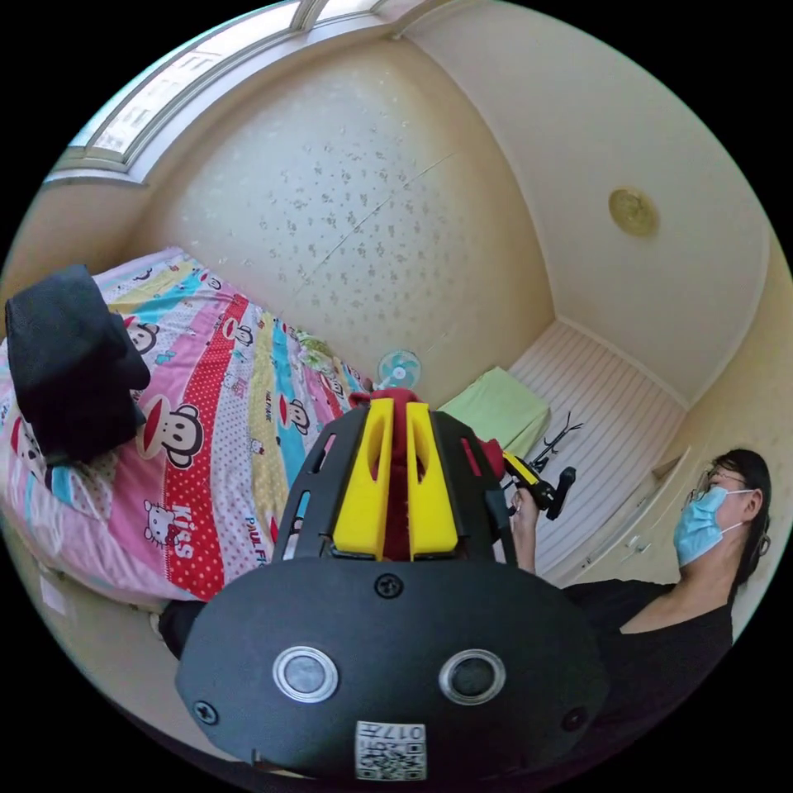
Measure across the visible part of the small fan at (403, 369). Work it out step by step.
Real size: about 33.0 cm
Endpoints: (377, 369), (420, 369)
Size in the image = 420 - 377 = 43 px
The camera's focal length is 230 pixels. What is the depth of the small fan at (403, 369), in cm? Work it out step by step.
Depth = focal length * real size / size in the image = 230 * 33.0 / 43 = 176.5 cm
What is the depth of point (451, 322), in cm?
196.6
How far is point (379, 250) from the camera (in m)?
1.38
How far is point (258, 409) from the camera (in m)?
0.66
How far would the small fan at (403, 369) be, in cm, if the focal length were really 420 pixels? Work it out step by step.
Depth = focal length * real size / size in the image = 420 * 33.0 / 43 = 322.3 cm
